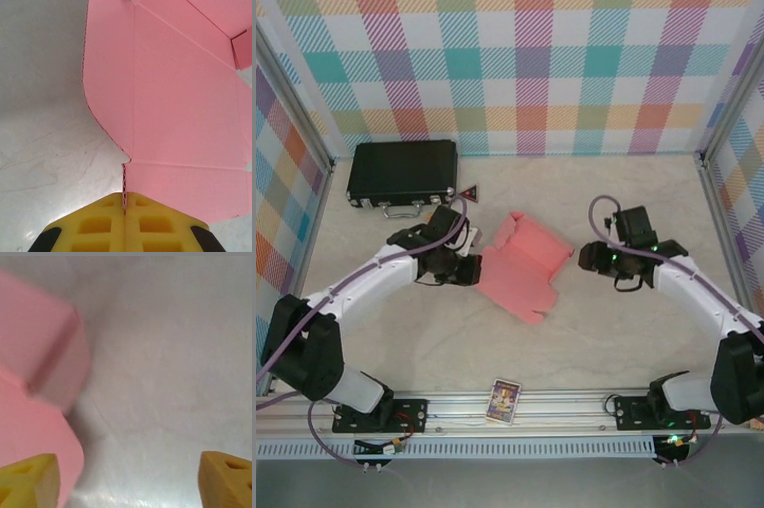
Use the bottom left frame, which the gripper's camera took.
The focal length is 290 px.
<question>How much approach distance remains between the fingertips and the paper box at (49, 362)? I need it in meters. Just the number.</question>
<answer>0.044</answer>
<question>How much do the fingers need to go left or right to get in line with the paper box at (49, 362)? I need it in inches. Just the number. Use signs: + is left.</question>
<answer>1.3</answer>
